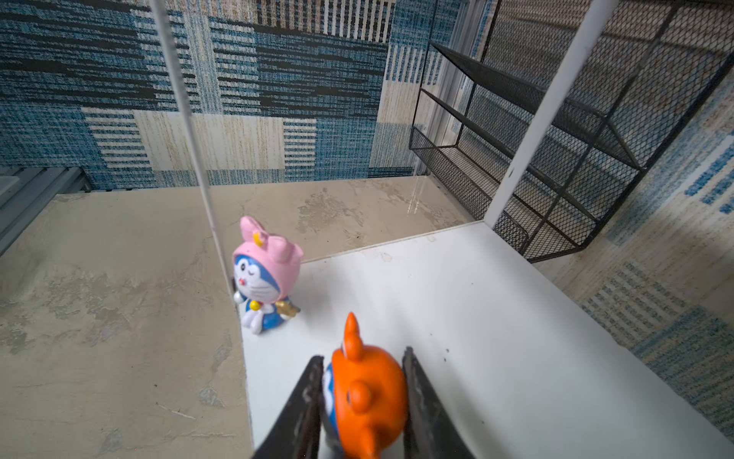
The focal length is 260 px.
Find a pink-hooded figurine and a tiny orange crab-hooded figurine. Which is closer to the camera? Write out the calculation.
Pink-hooded figurine: pixel (266, 259), depth ≈ 10.4 cm
Tiny orange crab-hooded figurine: pixel (365, 388), depth ≈ 6.9 cm
Depths: 6.9 < 10.4
Answer: tiny orange crab-hooded figurine
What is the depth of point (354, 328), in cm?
8.3
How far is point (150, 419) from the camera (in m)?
0.224
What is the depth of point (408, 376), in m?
0.082
